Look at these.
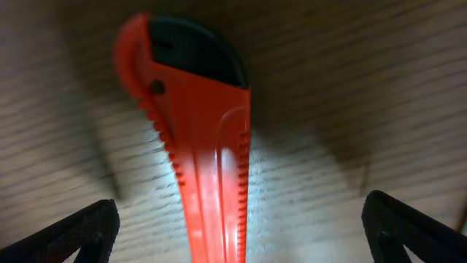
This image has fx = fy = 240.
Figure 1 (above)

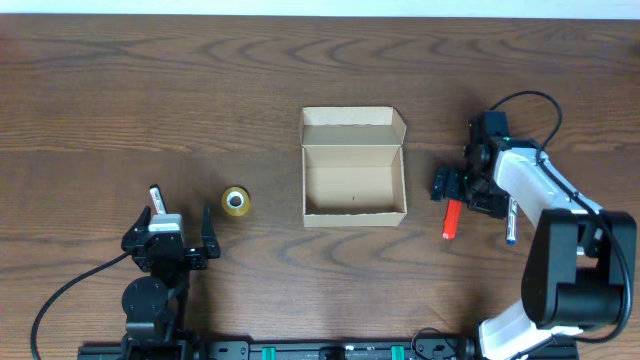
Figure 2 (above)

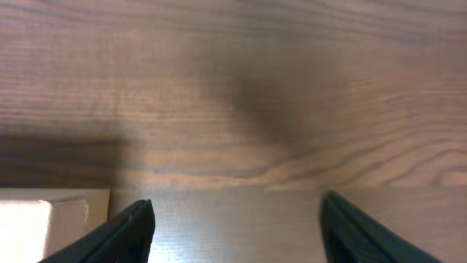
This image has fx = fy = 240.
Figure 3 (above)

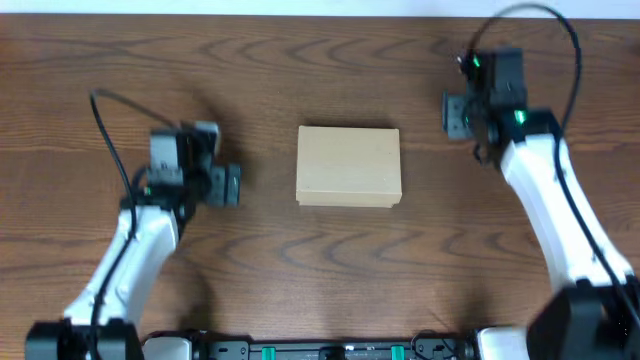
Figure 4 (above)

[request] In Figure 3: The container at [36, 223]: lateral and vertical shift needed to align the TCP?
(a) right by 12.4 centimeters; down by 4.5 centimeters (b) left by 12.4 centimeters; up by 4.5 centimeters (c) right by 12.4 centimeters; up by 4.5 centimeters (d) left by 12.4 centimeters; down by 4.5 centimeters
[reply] d
